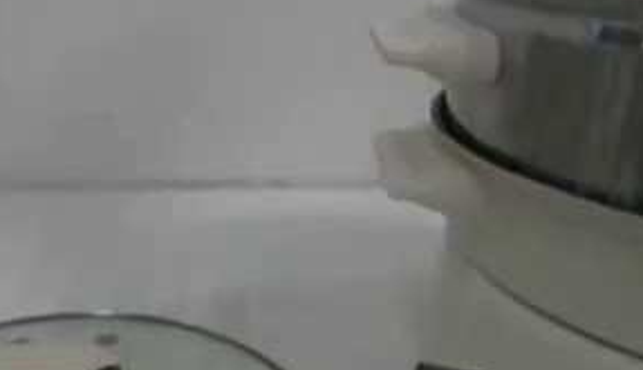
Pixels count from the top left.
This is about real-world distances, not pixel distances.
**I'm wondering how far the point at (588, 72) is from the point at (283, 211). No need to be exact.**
39 centimetres or so.

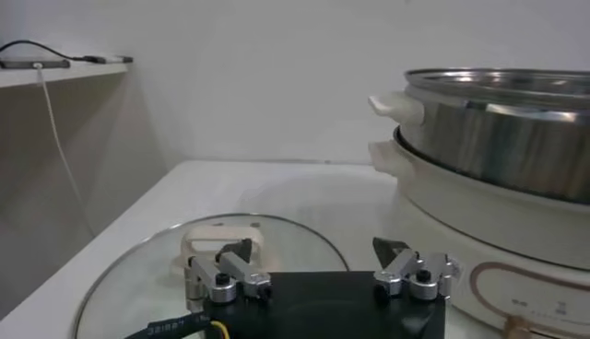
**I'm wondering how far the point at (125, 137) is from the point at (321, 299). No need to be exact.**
68 centimetres or so.

